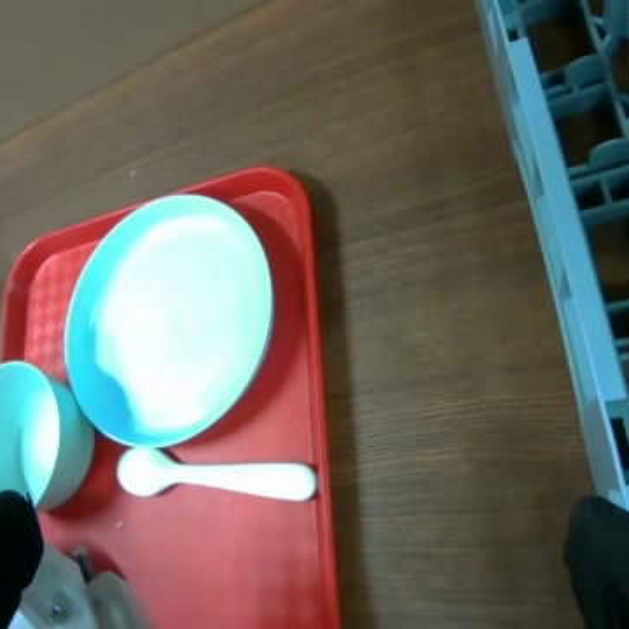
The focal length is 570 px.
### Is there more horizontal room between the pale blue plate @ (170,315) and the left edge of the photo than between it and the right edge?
No.

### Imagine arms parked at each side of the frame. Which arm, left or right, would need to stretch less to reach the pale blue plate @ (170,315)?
Left.

